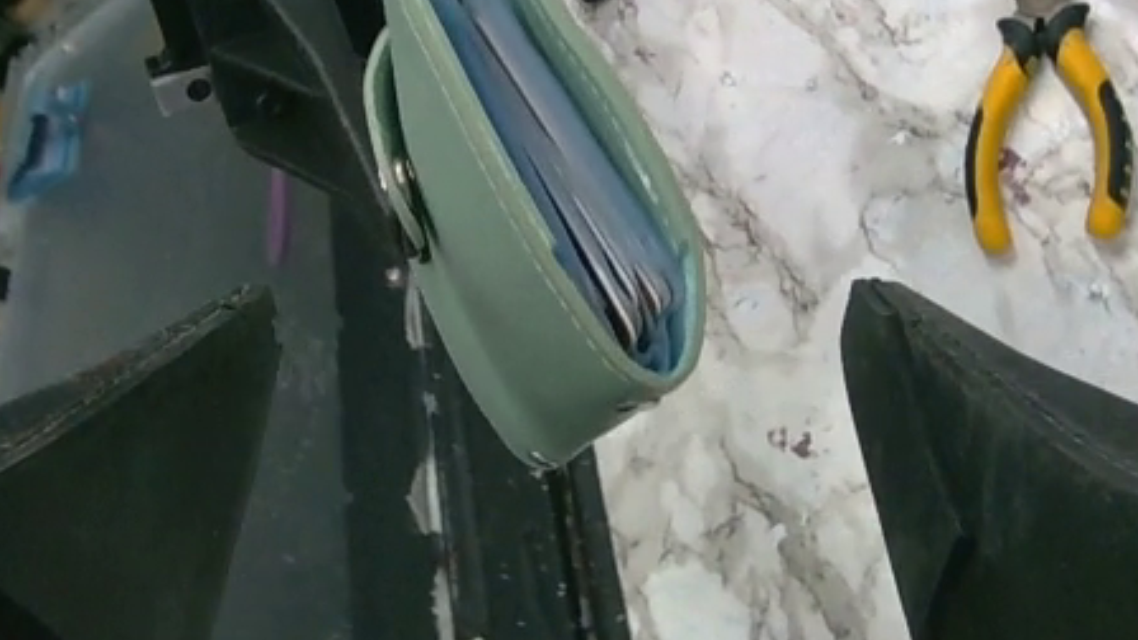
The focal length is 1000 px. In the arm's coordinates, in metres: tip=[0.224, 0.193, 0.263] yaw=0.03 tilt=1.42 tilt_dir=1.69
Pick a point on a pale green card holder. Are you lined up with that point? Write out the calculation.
Pale green card holder: pixel (542, 364)
Where the gripper would land if lowered vertically: (565, 305)
Offset right in the image ~ 0.002 m
Offset up in the image ~ -0.011 m
Image right, in the arm's axes = (cos(yaw), sin(yaw)) = (cos(0.03), sin(0.03)) = (1.000, 0.030)
Image up, in the arm's axes = (-sin(yaw), cos(yaw)) = (-0.030, 1.000)
Move = offset right * image right + offset up * image up = 0.002 * (1.000, 0.030) + (-0.011) * (-0.030, 1.000) = (0.002, -0.011) m
Goal = tip + move = (0.224, 0.193) + (0.002, -0.011) = (0.226, 0.182) m
Distance to move = sqrt(0.002**2 + (-0.011)**2) = 0.011 m
Lined up (within 0.02 m)? 0.011 < 0.02, so yes
